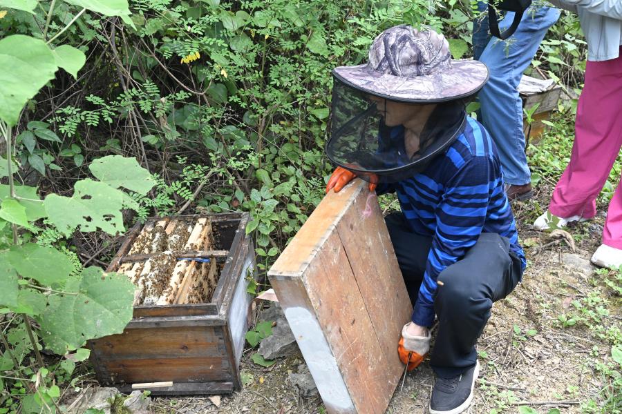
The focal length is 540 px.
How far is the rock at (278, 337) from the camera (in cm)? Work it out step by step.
Edges: (278, 317), (294, 353)
Physical size ≈ 19.1 cm
Size in pixels = sqrt((294 - 278)^2 + (353 - 317)^2) = 39 px
Depth = focal length * physical size / size in pixels = 540 * 19.1 / 39 = 264.5 cm
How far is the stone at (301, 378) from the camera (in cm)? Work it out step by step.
Edges: (298, 366), (313, 395)
Physical size ≈ 15.2 cm
Size in pixels = sqrt((313 - 298)^2 + (395 - 366)^2) = 33 px
Depth = focal length * physical size / size in pixels = 540 * 15.2 / 33 = 248.7 cm
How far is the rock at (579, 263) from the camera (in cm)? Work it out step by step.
Edges: (561, 256), (593, 269)
Physical size ≈ 20.4 cm
Size in pixels = sqrt((593 - 561)^2 + (269 - 256)^2) = 35 px
Depth = focal length * physical size / size in pixels = 540 * 20.4 / 35 = 314.7 cm
